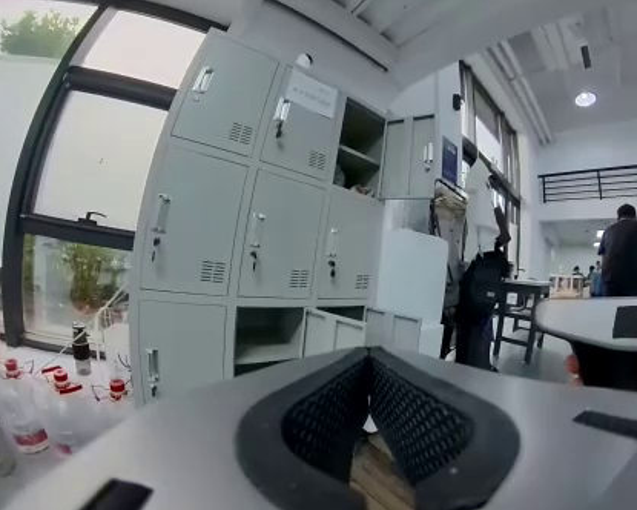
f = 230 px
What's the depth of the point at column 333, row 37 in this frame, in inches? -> around 53 in
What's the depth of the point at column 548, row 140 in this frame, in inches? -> around 161 in
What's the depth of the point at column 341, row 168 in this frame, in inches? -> around 44 in
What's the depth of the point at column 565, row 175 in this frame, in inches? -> around 150 in
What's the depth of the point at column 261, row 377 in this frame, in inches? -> around 4 in
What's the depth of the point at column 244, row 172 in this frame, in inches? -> around 29 in
